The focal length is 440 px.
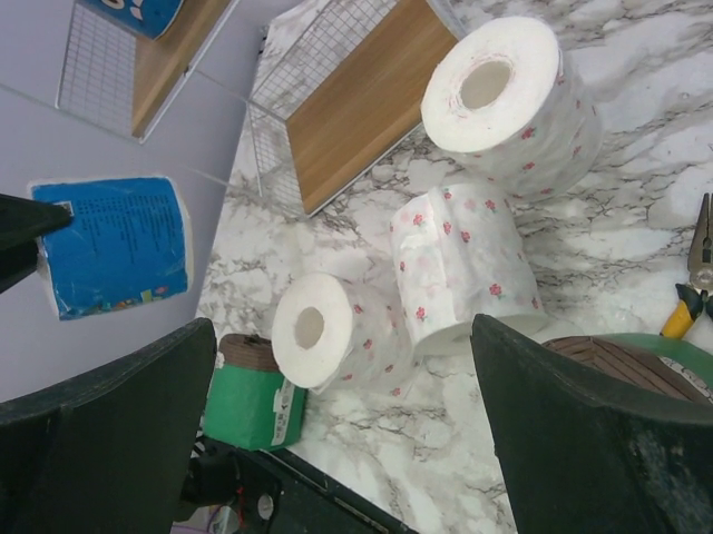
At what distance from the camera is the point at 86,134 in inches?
27.39

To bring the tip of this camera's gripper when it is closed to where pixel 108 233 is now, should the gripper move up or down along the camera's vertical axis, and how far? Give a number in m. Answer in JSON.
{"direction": "up", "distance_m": 0.047}

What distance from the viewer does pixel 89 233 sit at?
12.47 inches

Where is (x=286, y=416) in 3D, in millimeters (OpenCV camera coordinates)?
(-84, 170, 505)

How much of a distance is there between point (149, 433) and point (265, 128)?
2.403 ft

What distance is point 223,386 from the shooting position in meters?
0.50

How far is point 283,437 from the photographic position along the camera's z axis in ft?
1.66

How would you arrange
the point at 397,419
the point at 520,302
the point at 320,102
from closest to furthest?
the point at 520,302 < the point at 397,419 < the point at 320,102

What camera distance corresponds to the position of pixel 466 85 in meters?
0.34

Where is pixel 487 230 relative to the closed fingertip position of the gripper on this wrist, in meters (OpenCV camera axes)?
(0.105, -0.049, 0.189)

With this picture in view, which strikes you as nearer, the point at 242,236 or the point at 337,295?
the point at 337,295

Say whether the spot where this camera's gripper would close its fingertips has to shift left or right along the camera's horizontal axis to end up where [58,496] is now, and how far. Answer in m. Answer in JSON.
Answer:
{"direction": "left", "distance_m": 0.043}

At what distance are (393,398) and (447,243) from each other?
206 mm

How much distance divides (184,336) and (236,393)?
1.291ft

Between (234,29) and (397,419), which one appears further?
(234,29)

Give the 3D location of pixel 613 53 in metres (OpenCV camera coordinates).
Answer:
(0.225, -0.192, 0.384)

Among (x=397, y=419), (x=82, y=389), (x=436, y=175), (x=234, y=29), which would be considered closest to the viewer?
(x=82, y=389)

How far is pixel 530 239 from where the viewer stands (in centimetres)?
39.8

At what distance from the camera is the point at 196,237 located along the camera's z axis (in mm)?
834

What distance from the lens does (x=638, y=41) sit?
14.61 inches

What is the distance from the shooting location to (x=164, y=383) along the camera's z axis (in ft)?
0.35

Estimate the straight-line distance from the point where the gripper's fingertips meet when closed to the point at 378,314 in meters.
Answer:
0.25

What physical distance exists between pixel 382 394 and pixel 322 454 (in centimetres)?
11.5

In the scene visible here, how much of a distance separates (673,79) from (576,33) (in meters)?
0.11

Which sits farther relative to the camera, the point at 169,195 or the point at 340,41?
the point at 340,41

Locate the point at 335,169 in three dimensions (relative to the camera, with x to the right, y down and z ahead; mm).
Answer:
(-32, -134, 589)

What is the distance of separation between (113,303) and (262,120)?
534 millimetres
